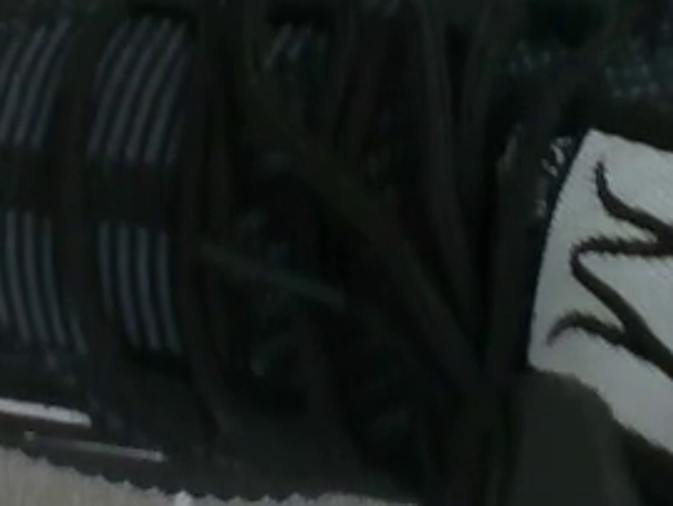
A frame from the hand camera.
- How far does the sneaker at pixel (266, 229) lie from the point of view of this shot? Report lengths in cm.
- 17.3 cm
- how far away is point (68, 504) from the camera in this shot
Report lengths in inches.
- 10.3 in
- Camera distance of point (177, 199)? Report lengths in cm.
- 17.9 cm
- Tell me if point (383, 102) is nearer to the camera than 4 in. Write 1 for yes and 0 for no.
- 0
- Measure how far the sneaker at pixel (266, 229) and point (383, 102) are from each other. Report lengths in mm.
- 20 mm
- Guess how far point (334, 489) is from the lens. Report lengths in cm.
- 19.2 cm
